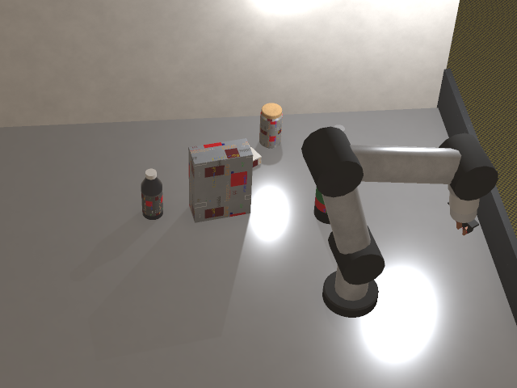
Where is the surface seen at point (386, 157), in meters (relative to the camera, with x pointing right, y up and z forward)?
(0.290, 0.083, 2.436)

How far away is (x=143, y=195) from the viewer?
292.0 centimetres

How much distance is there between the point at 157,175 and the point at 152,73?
328 millimetres

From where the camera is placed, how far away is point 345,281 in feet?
8.865

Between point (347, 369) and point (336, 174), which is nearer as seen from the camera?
point (336, 174)

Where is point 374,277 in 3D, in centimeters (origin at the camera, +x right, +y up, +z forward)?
(28.8, -20.7, 267.0)

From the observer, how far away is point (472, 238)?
9.732ft

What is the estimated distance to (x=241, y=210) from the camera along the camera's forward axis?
9.800ft

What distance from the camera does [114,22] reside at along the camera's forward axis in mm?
3075

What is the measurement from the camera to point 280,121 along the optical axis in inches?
123.80

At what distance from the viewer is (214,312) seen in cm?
274.4

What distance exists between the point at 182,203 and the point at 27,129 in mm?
563

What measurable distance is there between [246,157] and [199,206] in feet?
0.657

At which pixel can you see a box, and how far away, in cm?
[220, 179], 288.3 cm

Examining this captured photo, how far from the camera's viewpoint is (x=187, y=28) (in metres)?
3.118

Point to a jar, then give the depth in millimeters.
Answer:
(271, 125), 3136 millimeters

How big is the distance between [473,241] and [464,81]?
213.6 centimetres

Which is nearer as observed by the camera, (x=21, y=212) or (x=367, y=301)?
(x=367, y=301)

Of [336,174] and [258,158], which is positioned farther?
[258,158]
